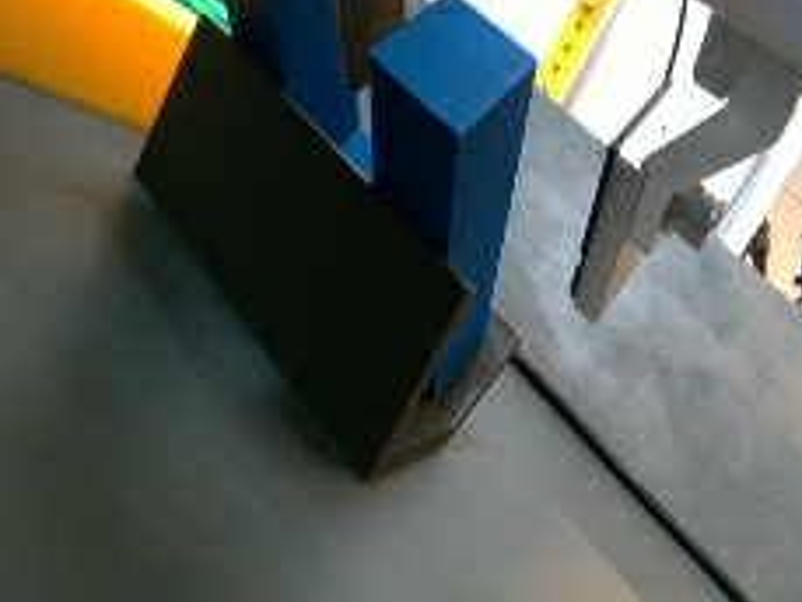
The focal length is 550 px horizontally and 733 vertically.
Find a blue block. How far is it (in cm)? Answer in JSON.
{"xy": [450, 92], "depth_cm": 12.7}
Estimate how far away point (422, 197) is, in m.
0.142
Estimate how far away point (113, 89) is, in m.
0.207
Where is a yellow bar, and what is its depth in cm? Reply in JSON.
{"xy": [82, 29], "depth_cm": 18.9}
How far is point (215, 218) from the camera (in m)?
0.174
